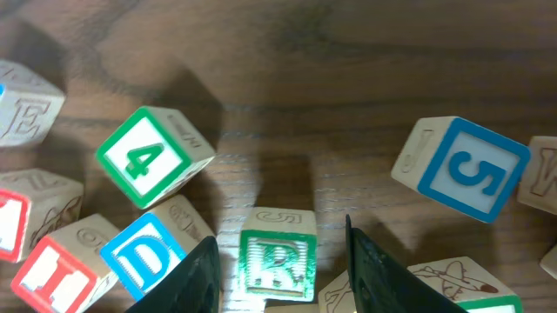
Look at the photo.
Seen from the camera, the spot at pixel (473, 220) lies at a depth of 5.1 inches.
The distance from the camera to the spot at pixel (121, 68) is 5.4 inches.
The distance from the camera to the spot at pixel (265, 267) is 4.3 inches.
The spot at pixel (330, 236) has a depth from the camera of 5.4 inches.
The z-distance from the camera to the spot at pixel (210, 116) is 5.4 inches.
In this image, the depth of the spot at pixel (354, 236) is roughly 3.5 inches.
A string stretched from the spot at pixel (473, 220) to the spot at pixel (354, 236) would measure 3.1 inches.
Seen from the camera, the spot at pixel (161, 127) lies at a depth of 4.3 inches.
